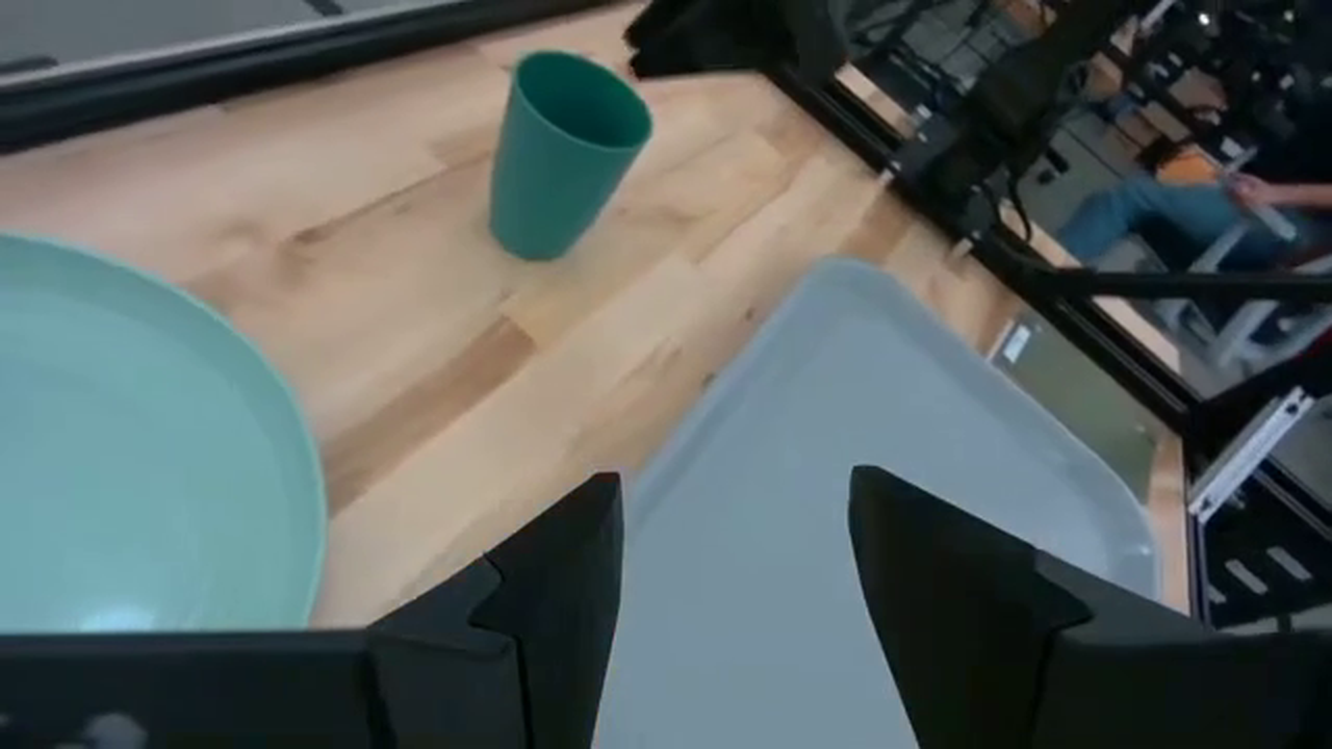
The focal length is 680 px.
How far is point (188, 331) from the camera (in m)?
0.281
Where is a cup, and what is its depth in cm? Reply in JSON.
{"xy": [548, 169], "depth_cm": 35.7}
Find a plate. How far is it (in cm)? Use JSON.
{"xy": [163, 508], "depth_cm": 26.1}
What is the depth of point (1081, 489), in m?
0.560
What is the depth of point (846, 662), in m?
0.362
